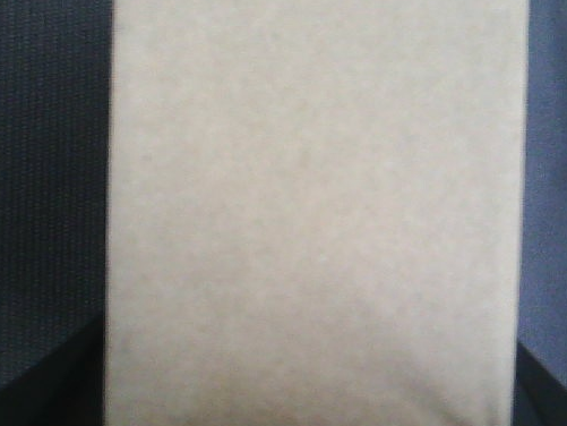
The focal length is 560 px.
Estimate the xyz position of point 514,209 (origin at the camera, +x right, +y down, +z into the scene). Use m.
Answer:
(0.030, -0.001, 0.073)

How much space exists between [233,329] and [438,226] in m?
0.029

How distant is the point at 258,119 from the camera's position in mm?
73

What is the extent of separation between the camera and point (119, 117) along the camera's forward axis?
73 millimetres

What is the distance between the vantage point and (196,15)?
7.2 cm

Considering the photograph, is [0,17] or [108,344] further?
[0,17]

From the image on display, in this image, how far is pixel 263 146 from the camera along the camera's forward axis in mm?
73

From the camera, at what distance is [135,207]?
7.3 cm

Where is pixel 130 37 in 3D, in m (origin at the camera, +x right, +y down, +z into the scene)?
(-0.020, -0.023, 0.073)

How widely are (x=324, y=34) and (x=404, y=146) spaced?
0.059 feet

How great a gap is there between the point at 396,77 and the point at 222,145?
0.024m

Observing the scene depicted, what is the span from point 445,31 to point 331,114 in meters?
0.018

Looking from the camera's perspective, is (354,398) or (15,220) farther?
(15,220)

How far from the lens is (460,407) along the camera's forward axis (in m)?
0.072

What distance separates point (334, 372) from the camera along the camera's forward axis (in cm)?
7.2

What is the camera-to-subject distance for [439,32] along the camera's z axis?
71mm

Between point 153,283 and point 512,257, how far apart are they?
47 millimetres

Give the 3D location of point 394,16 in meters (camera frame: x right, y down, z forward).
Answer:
(0.014, -0.026, 0.072)

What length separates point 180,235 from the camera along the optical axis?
0.073 meters

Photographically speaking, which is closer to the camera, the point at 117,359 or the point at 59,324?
the point at 117,359
